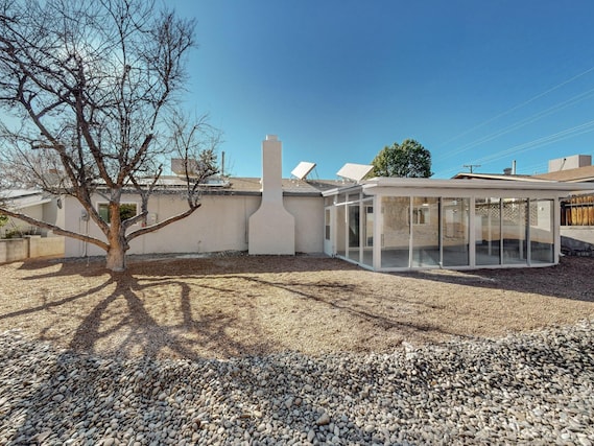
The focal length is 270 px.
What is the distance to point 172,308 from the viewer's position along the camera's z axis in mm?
5420

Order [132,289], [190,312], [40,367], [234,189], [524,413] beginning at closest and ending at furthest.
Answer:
[524,413], [40,367], [190,312], [132,289], [234,189]

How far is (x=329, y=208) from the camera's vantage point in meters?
12.4

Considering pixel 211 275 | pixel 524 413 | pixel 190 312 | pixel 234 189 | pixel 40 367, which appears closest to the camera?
pixel 524 413

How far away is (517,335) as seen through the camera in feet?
13.2

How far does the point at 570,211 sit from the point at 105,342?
18.9 meters

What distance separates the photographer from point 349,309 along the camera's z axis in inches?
206

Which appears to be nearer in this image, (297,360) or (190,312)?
(297,360)

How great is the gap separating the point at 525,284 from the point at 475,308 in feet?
10.4

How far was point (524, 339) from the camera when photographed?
387cm

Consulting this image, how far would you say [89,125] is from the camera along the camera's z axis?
7.80m

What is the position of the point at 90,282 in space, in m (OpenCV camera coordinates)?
(-5.60, 1.62, 7.45)

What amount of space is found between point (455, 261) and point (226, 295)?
25.2ft

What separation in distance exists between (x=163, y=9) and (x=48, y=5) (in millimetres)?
2539

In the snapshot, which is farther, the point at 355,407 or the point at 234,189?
the point at 234,189

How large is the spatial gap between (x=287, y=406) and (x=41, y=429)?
7.32 ft

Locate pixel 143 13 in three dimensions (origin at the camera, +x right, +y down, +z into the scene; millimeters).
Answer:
(-4005, -5507, 7134)

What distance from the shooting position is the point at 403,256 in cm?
894

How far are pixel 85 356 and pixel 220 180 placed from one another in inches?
433

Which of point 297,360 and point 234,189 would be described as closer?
point 297,360

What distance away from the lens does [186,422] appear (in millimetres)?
2569

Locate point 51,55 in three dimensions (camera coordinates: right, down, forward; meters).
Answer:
(-5.26, -3.60, 5.93)

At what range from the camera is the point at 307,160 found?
620 inches
